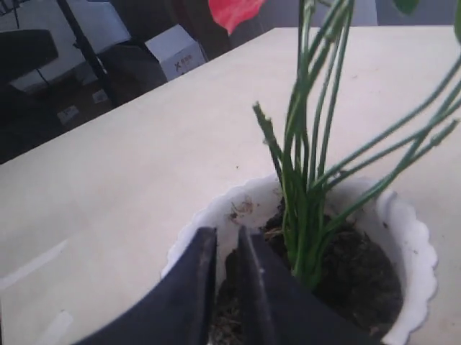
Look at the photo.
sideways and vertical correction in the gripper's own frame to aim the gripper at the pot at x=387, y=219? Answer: right 82 millimeters, down 22 millimeters
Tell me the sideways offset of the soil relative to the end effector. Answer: right 68 millimeters
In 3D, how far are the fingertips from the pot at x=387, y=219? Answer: 102 millimeters
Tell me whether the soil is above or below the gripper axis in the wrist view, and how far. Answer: down 55 millimeters
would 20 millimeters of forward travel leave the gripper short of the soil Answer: yep
